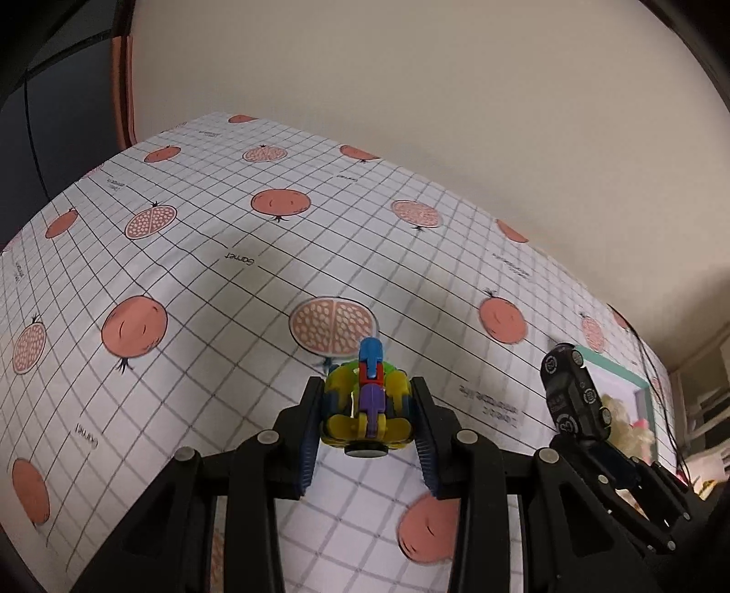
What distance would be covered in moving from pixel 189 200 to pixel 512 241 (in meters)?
0.466

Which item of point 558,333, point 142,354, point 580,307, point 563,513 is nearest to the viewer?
point 563,513

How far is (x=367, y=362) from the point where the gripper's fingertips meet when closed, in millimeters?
31

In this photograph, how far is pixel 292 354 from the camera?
207mm

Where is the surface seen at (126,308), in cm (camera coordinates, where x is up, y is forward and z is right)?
(0.5, 18.6, -21.4)

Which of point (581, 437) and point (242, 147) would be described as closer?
point (581, 437)

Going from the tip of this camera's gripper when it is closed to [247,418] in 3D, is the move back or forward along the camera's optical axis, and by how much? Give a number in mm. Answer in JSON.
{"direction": "forward", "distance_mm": 41}

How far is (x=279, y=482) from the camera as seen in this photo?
0.212ft

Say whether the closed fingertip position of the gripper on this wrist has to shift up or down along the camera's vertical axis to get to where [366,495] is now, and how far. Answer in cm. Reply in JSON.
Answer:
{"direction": "down", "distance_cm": 8.7}

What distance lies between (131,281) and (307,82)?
1.622ft

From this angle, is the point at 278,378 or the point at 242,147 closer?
the point at 278,378

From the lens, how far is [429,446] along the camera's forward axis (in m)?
0.080

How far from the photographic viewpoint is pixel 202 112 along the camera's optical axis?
52.9 cm

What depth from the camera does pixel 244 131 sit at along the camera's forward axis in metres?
0.420

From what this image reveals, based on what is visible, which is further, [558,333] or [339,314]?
[558,333]

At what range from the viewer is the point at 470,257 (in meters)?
0.332

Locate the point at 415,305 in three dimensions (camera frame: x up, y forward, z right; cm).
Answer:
(0.8, 26.4, 5.0)

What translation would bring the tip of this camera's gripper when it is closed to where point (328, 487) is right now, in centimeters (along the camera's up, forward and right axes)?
(-7.9, 2.8, -2.3)

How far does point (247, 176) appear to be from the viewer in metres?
0.330

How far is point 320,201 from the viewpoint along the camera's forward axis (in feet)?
1.067

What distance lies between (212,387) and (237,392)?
20mm

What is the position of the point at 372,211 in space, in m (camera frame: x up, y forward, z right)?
(0.128, 0.336, 0.011)

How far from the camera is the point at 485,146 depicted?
14.55 inches

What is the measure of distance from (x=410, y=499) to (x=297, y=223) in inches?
11.19

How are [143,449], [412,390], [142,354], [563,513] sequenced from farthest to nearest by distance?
[142,354] → [143,449] → [412,390] → [563,513]

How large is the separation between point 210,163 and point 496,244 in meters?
0.446

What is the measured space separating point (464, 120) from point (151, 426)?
549 millimetres
